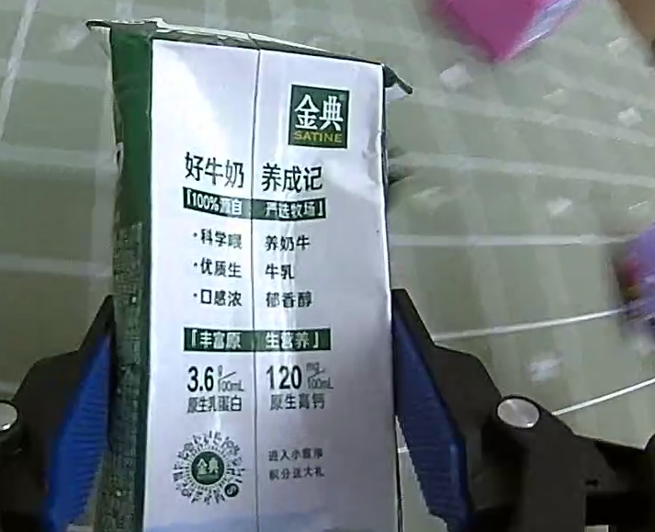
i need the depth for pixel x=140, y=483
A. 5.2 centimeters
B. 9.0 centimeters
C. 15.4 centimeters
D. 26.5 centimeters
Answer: B
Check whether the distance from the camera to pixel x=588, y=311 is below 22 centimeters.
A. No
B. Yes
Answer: A
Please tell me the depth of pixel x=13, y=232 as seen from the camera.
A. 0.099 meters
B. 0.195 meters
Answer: B
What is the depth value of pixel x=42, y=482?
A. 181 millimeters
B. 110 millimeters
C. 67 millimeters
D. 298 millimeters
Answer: C
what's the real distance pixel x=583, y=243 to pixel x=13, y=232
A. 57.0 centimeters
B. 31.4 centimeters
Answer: B
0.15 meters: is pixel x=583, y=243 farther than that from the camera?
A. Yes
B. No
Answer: A
